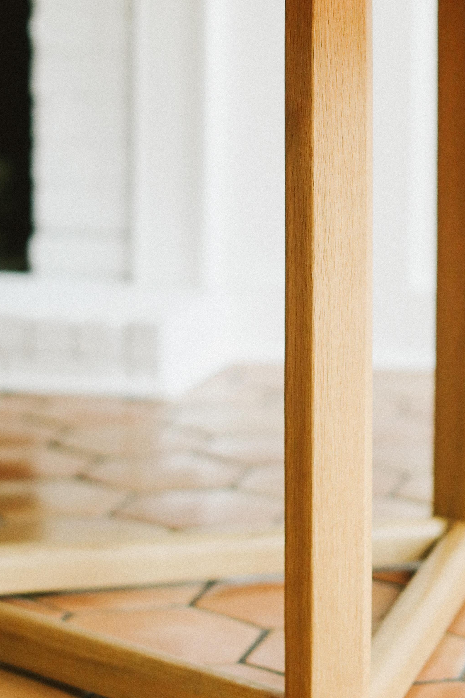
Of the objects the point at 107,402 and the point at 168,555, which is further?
the point at 107,402

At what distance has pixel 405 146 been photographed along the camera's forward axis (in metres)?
2.71

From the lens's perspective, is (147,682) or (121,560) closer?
(147,682)

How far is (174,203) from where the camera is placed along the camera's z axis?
2769 mm

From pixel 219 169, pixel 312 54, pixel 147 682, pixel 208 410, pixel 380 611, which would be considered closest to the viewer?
pixel 312 54

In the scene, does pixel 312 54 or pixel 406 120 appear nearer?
pixel 312 54

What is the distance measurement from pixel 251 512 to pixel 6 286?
3.90 ft

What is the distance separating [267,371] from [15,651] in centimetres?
152

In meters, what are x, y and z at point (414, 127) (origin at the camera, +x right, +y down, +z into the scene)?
(0.36, -0.44, 2.71)

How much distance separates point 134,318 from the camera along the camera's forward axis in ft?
8.13

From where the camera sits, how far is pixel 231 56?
2.75m

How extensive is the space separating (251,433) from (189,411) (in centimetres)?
19

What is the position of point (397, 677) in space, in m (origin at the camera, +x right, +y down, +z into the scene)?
(0.13, 0.26, 1.11)

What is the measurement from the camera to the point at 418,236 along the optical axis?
2.76 meters

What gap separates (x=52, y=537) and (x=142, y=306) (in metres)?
1.04

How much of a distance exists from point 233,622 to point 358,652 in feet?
1.03

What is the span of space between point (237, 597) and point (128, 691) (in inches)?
11.2

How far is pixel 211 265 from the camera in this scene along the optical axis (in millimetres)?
2760

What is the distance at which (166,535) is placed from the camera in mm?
1510

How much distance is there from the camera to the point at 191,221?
276 cm

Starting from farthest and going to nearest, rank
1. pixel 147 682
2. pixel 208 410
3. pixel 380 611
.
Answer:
pixel 208 410 → pixel 380 611 → pixel 147 682

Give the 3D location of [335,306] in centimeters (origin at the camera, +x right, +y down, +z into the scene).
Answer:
(7, -3, 96)

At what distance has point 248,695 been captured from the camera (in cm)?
105
